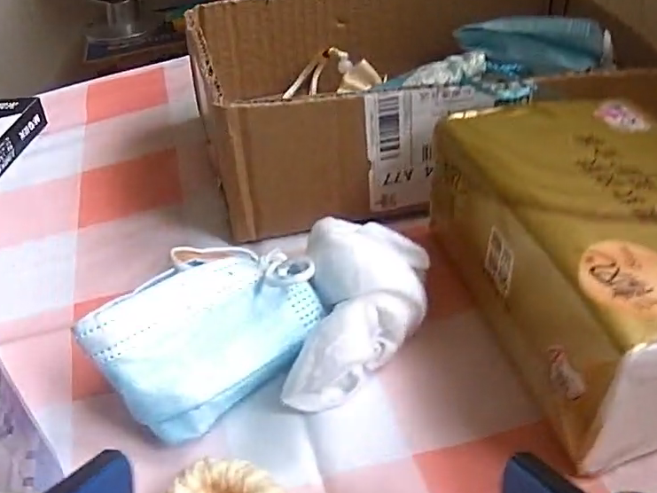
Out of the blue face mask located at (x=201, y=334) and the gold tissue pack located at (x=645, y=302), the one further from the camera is the blue face mask.
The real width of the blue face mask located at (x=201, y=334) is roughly 4.8 centimetres.
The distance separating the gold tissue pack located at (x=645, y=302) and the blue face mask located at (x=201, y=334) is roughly 13.4 centimetres.
